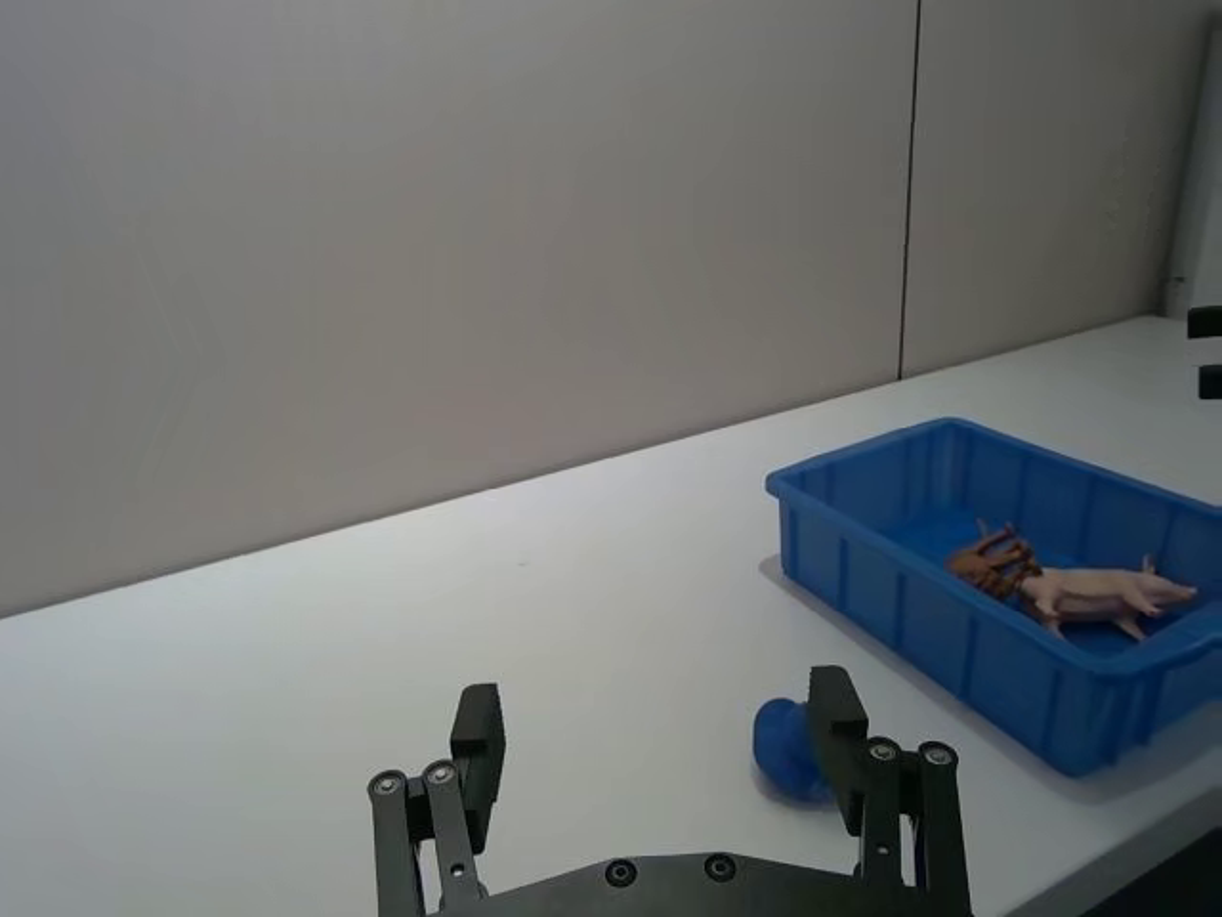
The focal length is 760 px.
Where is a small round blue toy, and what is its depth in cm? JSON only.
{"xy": [783, 749], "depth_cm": 34.2}
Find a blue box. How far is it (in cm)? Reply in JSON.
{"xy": [875, 511], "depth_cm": 54.2}
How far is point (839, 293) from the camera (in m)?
0.784
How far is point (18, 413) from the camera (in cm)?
51.0
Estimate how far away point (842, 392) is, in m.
0.829
